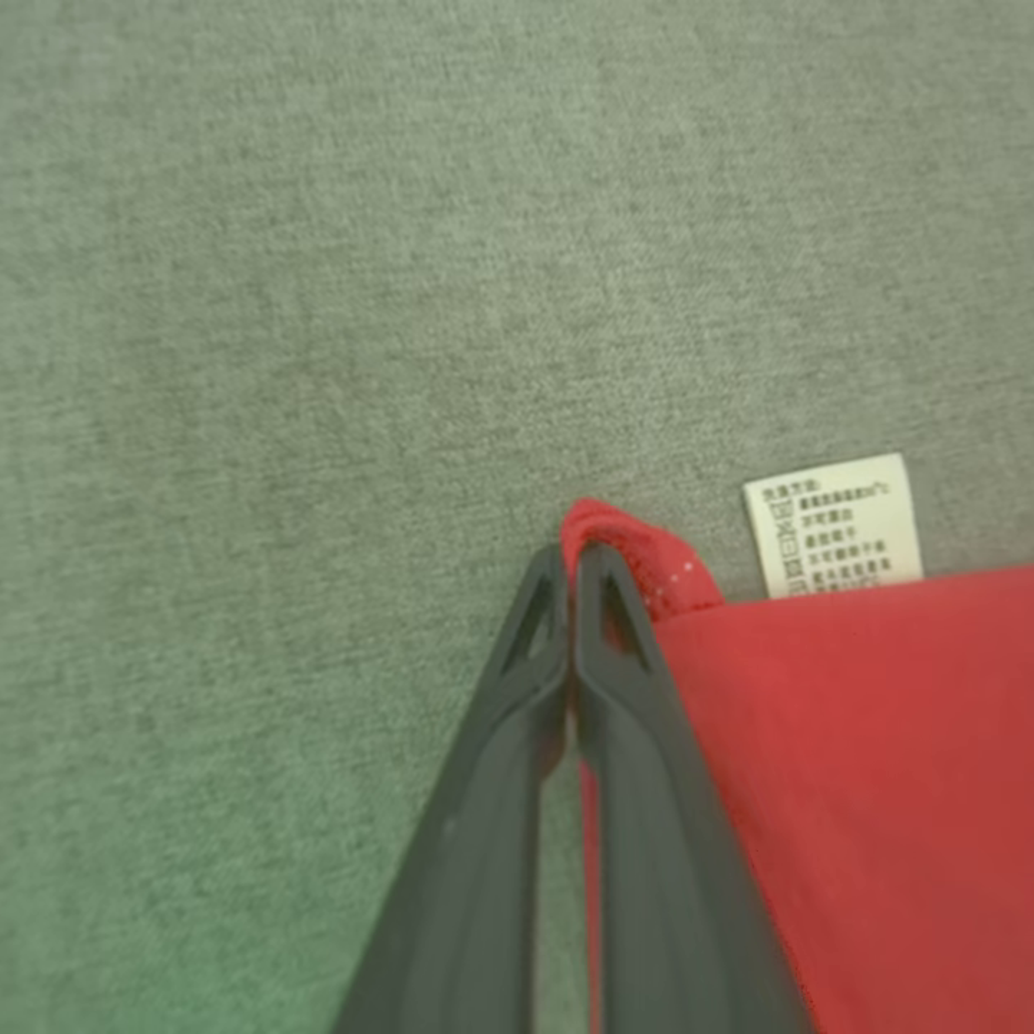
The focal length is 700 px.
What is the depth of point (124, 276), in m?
0.10
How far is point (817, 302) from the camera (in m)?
0.12
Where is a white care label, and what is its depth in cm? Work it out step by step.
Location: (833, 526)
Opposite edges: (822, 466), (843, 589)
Size in pixels = √((843 - 822)² + (589 - 466)²) = 125 px
Actual size ≈ 2.0 cm
Depth = focal length · actual size / size in pixels = 700 · 2.0 / 125 = 11.2 cm
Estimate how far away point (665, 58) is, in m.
0.12
